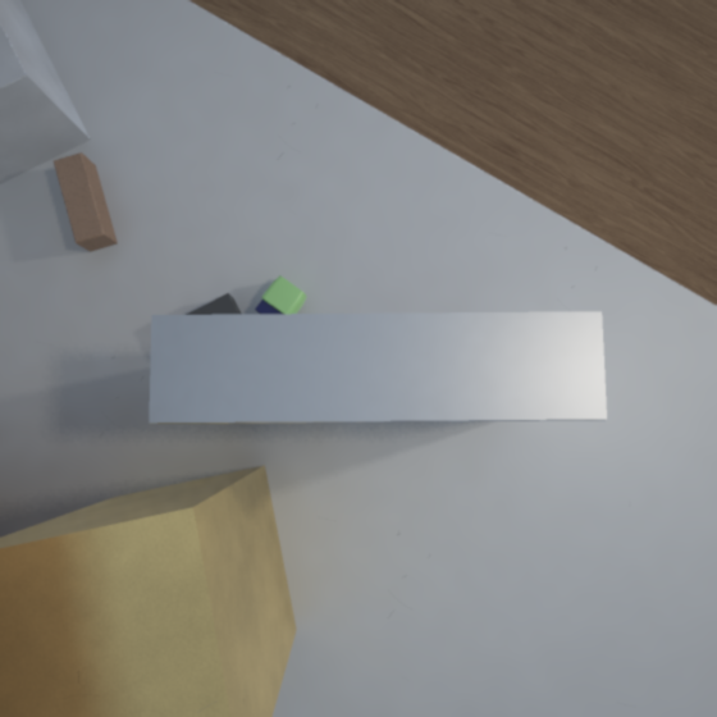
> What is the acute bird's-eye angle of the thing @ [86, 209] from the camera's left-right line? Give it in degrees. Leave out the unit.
73
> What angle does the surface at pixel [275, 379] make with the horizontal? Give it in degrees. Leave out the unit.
0
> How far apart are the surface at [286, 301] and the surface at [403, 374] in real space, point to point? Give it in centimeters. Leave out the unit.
14.8
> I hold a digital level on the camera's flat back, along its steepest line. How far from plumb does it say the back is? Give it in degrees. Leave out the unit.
85
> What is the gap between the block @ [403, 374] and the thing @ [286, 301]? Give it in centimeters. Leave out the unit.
1.3
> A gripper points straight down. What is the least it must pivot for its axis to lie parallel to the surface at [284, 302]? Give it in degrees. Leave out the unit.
88
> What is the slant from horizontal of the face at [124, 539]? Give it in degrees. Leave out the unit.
0
